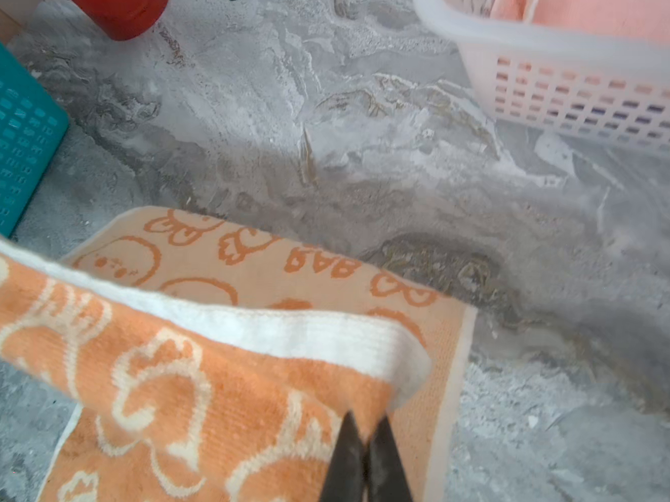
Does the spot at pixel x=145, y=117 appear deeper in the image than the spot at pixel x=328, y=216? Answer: Yes
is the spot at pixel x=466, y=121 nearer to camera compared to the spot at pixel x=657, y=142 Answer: No
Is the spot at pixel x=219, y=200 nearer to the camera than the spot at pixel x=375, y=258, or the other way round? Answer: The spot at pixel x=375, y=258
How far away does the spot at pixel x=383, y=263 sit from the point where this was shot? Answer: 23.7 cm
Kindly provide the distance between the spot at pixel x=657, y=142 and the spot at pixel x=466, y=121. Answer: 11.4 cm
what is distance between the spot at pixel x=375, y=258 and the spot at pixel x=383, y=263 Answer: 0.7 cm
